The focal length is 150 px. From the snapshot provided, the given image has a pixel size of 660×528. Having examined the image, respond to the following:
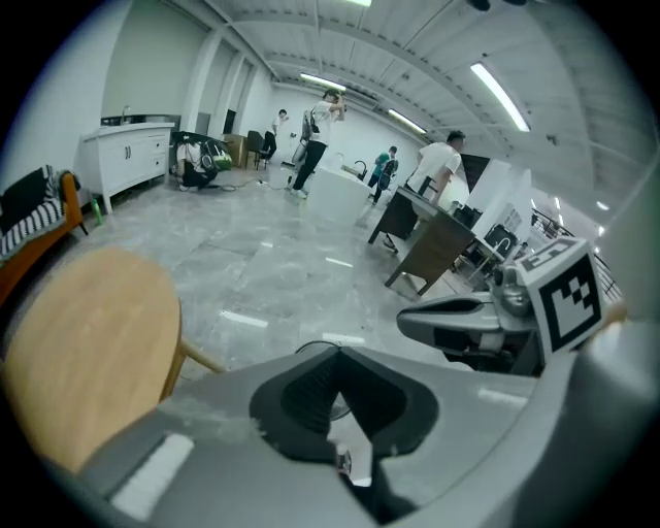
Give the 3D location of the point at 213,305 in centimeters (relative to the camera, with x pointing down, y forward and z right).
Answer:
(18.4, 64.1, -59.2)

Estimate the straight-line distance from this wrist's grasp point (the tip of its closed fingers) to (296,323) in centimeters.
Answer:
71.6

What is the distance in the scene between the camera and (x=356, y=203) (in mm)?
1916

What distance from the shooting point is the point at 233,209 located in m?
1.34

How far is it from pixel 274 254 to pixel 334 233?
80.6cm

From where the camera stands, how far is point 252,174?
2438 millimetres

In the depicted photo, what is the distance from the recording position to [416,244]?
41.36 inches

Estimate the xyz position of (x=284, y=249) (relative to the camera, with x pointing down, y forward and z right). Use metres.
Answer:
(-0.151, 1.178, -0.395)

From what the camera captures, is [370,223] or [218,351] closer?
[218,351]

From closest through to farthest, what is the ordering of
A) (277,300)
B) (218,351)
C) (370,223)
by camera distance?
(218,351) < (277,300) < (370,223)

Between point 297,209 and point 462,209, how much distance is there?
9.171 ft

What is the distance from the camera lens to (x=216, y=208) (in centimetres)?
124.6

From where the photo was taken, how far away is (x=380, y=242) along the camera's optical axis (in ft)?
6.58

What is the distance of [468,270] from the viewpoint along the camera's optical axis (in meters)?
2.65

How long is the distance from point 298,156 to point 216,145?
3.879 feet

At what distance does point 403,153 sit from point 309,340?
5640 mm

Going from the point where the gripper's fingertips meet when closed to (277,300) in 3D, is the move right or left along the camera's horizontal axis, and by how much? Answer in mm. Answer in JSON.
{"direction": "left", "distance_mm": 319}

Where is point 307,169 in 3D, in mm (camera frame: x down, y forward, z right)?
(-1512, 2126, -410)

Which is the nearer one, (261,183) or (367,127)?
(261,183)

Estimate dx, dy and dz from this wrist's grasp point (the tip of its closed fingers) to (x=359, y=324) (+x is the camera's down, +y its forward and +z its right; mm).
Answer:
(283, 787, 140)

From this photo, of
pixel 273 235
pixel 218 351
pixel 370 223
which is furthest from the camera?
pixel 370 223

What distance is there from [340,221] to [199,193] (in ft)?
5.91

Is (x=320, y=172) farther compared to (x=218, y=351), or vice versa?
(x=320, y=172)

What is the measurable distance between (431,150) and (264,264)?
203.6 centimetres

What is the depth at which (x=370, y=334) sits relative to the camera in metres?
0.87

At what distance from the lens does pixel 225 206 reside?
52.21 inches

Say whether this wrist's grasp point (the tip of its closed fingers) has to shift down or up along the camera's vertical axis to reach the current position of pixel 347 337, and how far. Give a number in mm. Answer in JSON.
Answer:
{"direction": "down", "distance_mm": 323}
